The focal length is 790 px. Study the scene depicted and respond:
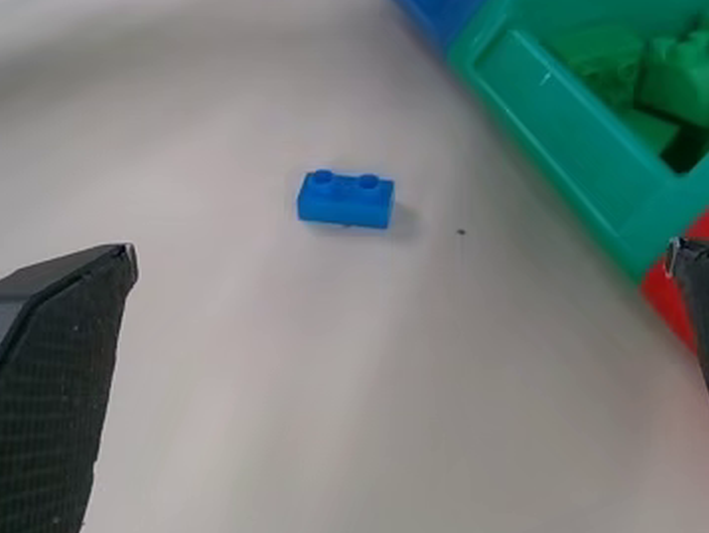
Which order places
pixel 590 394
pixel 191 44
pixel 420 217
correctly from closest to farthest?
pixel 590 394 → pixel 420 217 → pixel 191 44

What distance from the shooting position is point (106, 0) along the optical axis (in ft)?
1.23

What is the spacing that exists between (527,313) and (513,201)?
0.158 feet

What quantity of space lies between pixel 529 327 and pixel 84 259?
0.553 ft

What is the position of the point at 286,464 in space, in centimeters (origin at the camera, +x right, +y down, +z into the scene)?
(-1.8, 5.1, 21.1)

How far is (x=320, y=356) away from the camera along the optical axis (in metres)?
0.23

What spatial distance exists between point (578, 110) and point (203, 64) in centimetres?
17.1

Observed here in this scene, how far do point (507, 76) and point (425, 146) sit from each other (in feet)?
0.14

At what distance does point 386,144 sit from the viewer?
0.969 feet

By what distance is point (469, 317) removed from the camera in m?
0.24

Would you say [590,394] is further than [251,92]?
No

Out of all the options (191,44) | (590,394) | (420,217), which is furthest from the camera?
(191,44)

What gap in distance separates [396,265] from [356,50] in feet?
0.41

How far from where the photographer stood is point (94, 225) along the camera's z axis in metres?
0.27

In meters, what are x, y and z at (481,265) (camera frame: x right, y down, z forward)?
(0.041, -0.001, 0.253)

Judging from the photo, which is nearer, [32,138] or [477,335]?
[477,335]

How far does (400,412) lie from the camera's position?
220mm

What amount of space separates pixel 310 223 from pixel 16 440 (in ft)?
0.67

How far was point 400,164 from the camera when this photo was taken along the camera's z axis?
0.29 m

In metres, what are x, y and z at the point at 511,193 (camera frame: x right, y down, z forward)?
(0.055, -0.026, 0.274)

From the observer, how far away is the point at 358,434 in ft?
0.71

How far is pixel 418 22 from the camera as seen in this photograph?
303 mm

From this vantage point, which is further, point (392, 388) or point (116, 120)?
point (116, 120)
